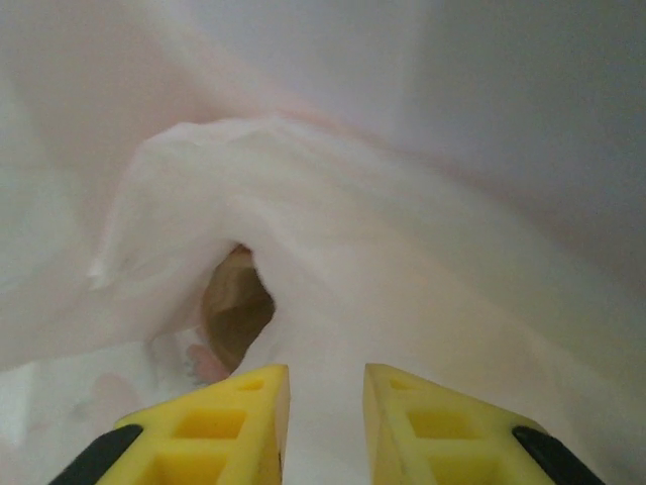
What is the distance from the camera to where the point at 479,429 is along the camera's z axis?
64 millimetres

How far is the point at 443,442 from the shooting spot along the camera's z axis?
60mm

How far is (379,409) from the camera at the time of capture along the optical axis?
7.3 centimetres

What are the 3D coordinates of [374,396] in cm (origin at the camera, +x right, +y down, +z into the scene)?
(1.0, 3.0, 7.7)

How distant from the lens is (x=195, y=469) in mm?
60

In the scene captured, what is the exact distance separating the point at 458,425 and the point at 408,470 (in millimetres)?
21

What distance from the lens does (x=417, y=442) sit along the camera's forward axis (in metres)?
0.060

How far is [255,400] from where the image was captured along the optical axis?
0.072m

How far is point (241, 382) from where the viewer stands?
81mm

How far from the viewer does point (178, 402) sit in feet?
0.235

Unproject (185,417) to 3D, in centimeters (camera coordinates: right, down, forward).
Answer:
(-2.4, 3.1, 6.9)

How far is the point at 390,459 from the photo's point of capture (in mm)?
63

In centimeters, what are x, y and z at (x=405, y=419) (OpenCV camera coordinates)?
(1.4, 3.0, 6.7)
